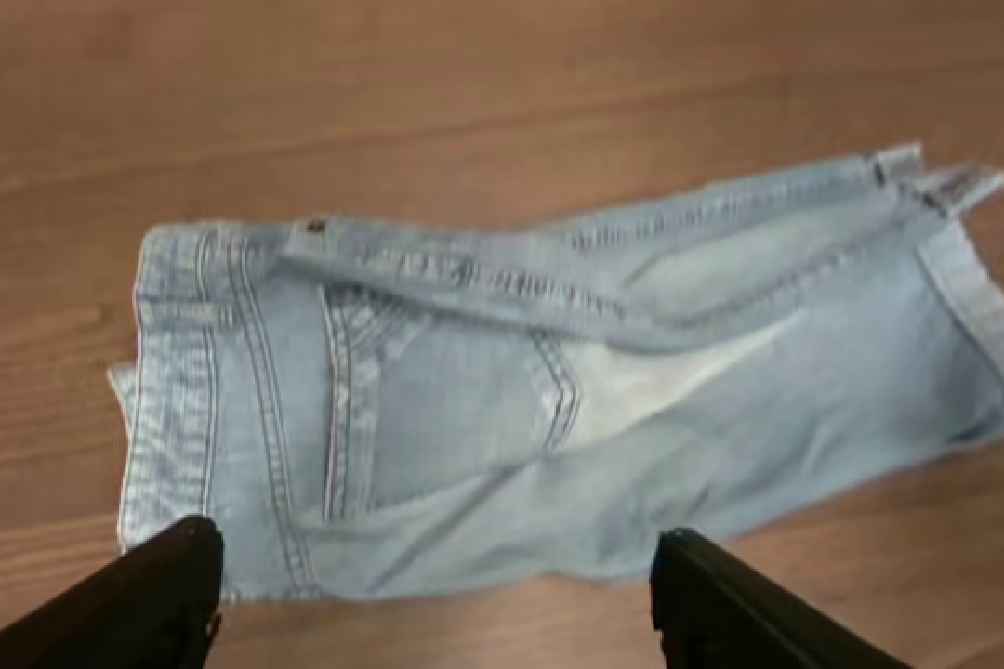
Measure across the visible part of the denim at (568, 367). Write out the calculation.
Physical span: about 21.7 cm
Endpoints: (553, 221), (592, 578)
Span in the image = sqrt((592 - 553)^2 + (578 - 221)^2) = 359 px
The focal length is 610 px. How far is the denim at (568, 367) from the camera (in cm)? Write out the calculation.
Distance from the camera = focal length * physical span / span in the image = 610 * 21.7 / 359 = 36.9 cm
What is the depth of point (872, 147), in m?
0.423
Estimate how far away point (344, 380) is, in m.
0.348
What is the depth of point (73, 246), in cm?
36.7
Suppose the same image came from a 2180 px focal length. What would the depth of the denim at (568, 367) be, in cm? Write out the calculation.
Distance from the camera = focal length * physical span / span in the image = 2180 * 21.7 / 359 = 131.8 cm
